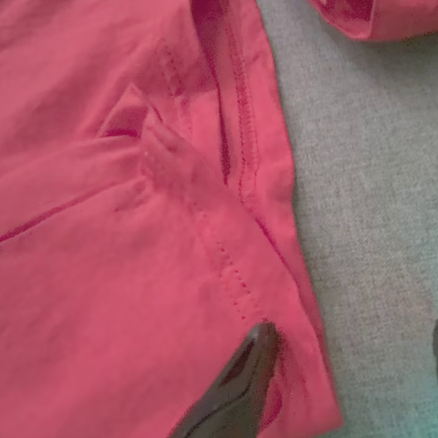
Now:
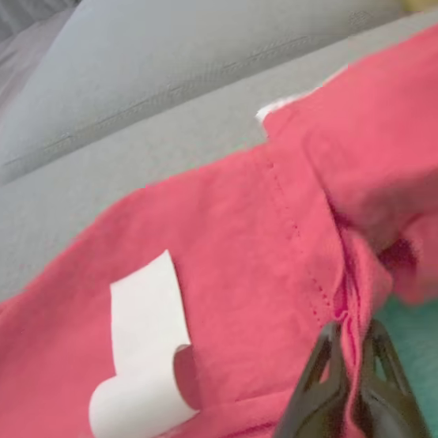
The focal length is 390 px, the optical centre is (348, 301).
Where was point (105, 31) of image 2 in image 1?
out of view
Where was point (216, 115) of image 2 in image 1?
out of view
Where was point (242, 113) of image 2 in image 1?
out of view
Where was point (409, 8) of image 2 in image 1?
out of view
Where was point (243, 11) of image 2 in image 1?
out of view
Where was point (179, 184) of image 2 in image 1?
out of view
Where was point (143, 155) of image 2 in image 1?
out of view
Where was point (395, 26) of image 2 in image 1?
out of view
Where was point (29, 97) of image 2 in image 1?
out of view
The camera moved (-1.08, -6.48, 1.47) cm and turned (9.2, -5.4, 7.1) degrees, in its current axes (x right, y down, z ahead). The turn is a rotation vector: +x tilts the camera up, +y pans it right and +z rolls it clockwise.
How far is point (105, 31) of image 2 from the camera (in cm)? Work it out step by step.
Same point in image 1: out of view, so can't triangulate
Depth by eye ≈ 51.9 cm
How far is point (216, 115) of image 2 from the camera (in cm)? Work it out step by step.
Same point in image 1: out of view, so can't triangulate
Depth by eye ≈ 26.1 cm
